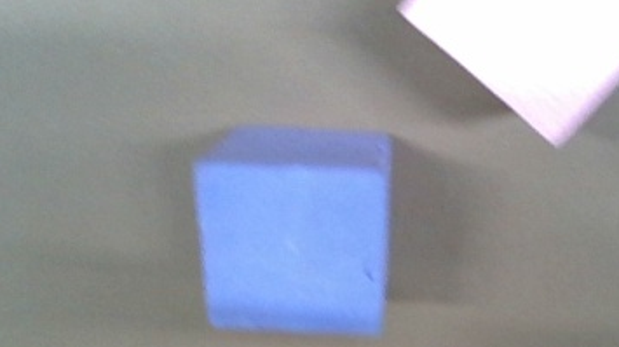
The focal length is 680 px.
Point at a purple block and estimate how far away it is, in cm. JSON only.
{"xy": [293, 231], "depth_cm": 21.9}
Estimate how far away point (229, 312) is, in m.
0.23
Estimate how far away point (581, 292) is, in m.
0.28
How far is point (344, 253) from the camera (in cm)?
22.2
